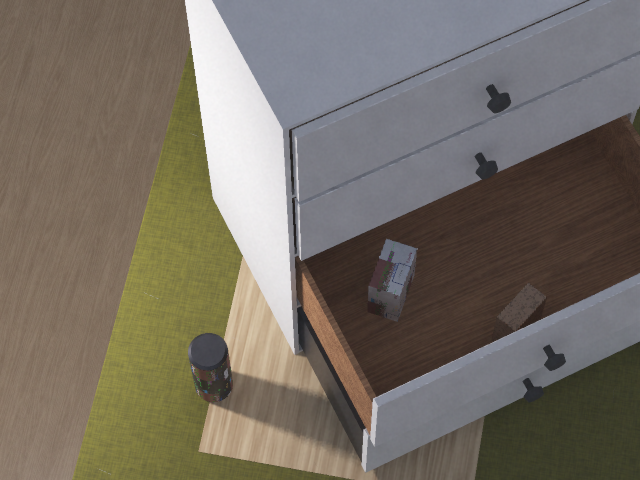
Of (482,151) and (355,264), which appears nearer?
(482,151)

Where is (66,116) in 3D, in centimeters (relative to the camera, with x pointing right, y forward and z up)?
(-51.7, 348.8, 25.2)

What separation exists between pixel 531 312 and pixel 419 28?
0.465 meters

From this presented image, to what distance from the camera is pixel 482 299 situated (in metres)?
2.239

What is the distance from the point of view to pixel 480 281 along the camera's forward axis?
2.249 meters

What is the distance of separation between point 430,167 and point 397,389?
0.266m

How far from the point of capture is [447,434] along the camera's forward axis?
2.343 m

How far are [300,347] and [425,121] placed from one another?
0.576 meters

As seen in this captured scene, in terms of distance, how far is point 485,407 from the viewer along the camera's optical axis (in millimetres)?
2310

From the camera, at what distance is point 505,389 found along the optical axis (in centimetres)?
228.0

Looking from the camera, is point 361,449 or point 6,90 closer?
point 361,449

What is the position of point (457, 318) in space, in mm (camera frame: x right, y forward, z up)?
(179, 2228, -102)

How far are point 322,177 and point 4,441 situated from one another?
4.883 ft

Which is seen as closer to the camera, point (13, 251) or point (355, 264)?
point (355, 264)

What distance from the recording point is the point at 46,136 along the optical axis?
3469mm

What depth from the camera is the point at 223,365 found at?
2256 millimetres

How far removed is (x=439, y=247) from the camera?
227.0 centimetres

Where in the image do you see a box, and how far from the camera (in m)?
(520,312), 2.142 m
